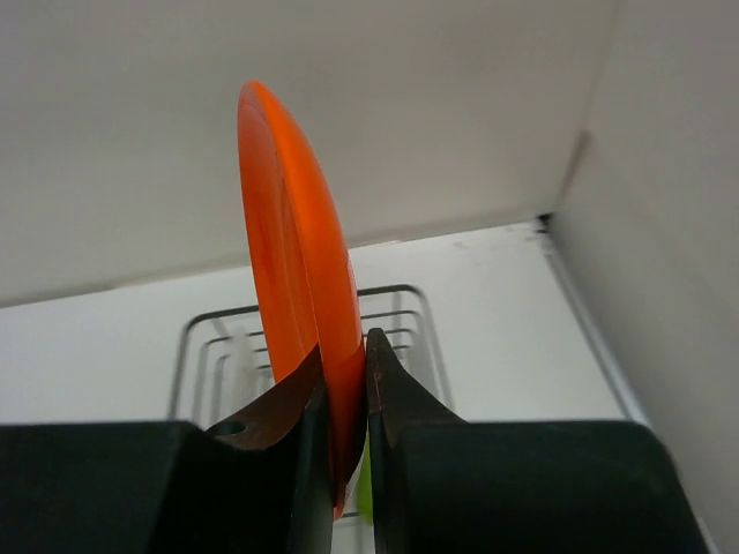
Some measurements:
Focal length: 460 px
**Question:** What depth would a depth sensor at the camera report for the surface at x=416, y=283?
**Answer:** The estimated depth of the surface at x=416, y=283 from the camera is 609mm.

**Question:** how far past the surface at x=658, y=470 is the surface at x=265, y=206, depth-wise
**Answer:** Relative to the surface at x=658, y=470, the surface at x=265, y=206 is further back by 181mm.

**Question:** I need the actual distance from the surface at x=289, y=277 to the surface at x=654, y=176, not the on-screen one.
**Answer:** The segment joining the surface at x=289, y=277 and the surface at x=654, y=176 has a length of 404mm.

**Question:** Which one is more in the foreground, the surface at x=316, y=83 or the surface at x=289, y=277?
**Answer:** Looking at the surface at x=316, y=83 and the surface at x=289, y=277, the camera sits closer to the surface at x=289, y=277.

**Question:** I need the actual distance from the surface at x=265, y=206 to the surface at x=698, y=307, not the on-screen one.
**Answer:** distance from the surface at x=265, y=206 to the surface at x=698, y=307 is roughly 407mm

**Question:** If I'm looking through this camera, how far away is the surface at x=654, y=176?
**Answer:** From the viewpoint of this photo, the surface at x=654, y=176 is 444mm away.

